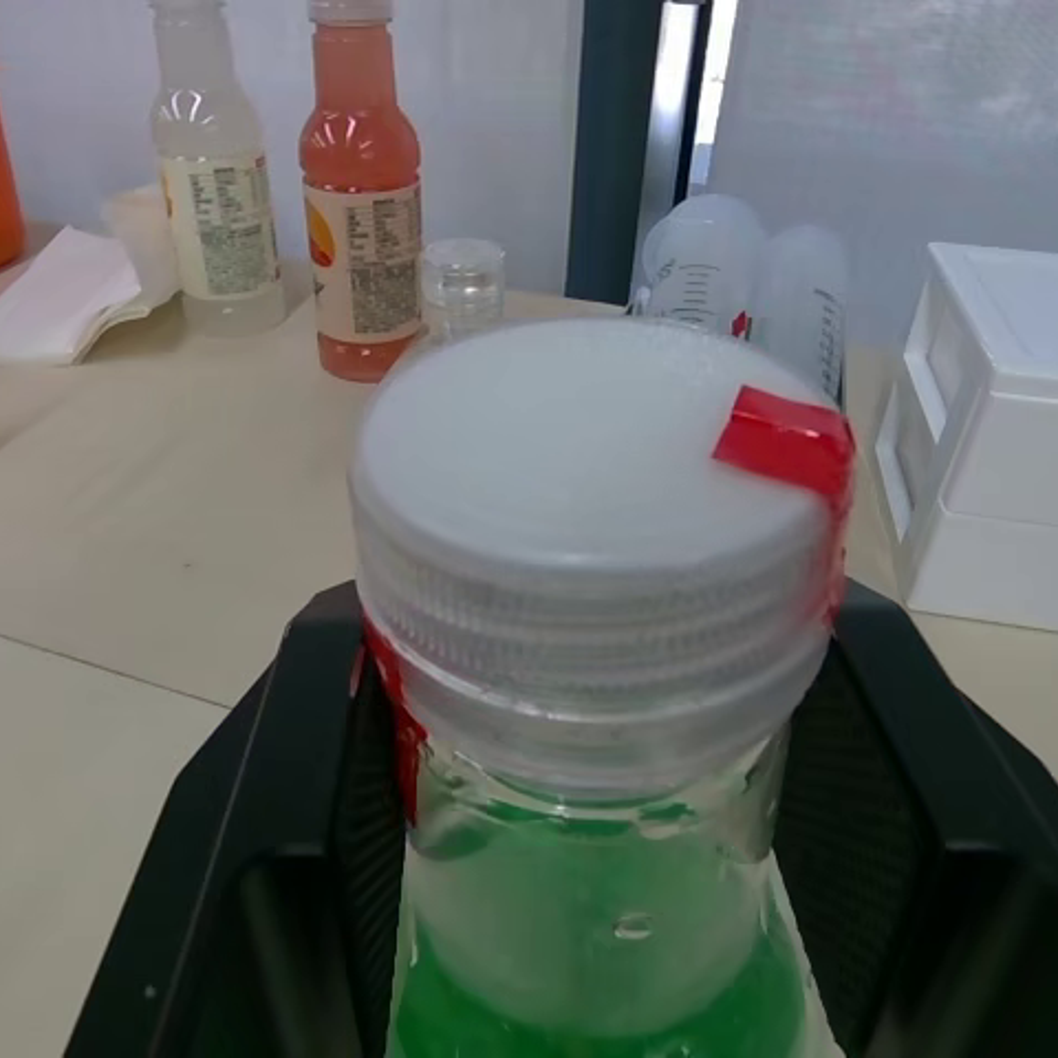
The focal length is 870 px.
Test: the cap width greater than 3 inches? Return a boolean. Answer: False
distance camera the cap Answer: 2.2 inches
